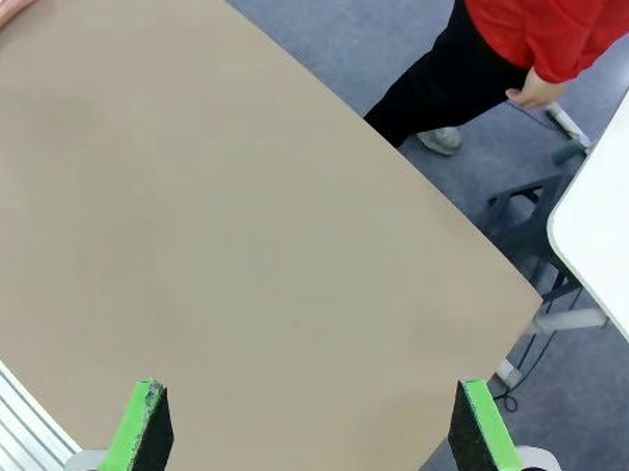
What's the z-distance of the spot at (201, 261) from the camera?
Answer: Close to 0.652 m.
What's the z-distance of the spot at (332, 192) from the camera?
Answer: Close to 0.708 m.
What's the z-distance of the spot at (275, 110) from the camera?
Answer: Close to 0.721 m.
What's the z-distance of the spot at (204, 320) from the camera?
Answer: Close to 0.635 m.
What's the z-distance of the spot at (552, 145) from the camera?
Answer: Close to 1.930 m.
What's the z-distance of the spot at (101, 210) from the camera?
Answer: Close to 0.641 m.
